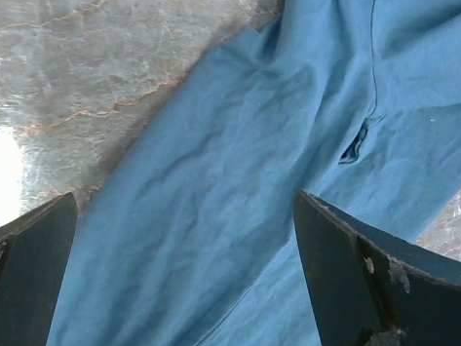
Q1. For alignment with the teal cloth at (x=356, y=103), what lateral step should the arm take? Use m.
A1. That's 0.114 meters right.

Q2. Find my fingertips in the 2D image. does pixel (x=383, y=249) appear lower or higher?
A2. Pixel (x=383, y=249) is lower in the 2D image.

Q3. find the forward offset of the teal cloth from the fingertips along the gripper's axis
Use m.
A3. Approximately 0.107 meters.

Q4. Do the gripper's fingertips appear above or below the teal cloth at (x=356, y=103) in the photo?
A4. In the photo, the gripper's fingertips are below the teal cloth at (x=356, y=103).

